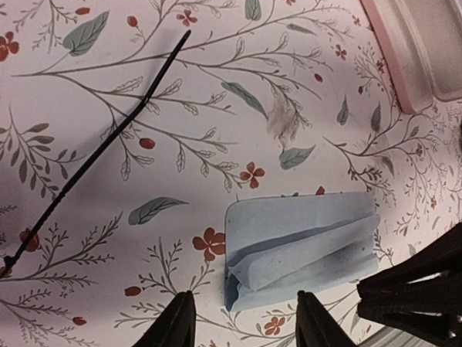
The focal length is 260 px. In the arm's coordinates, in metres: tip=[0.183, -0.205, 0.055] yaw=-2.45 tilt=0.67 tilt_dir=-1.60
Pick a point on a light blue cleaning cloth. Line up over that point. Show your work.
Light blue cleaning cloth: at (309, 243)
Going straight down, the gripper lands at: (203, 268)
Offset right in the picture ~ 0.075 m
Offset up in the picture ~ 0.006 m
Picture right, in the arm's axes = (cos(yaw), sin(yaw)) = (cos(-2.45), sin(-2.45)) = (-0.770, -0.638)
Picture up, in the arm's axes = (-sin(yaw), cos(yaw)) = (0.638, -0.770)
Move = offset right * picture right + offset up * picture up = 0.075 * (-0.770, -0.638) + 0.006 * (0.638, -0.770) = (-0.054, -0.052) m
New position = tip + move = (0.183, -0.205) + (-0.054, -0.052) = (0.129, -0.257) m
Length of the move = sqrt((-0.054)**2 + (-0.052)**2) = 0.075 m
Lined up to begin with (within 0.02 m)? 0.075 >= 0.02, so no
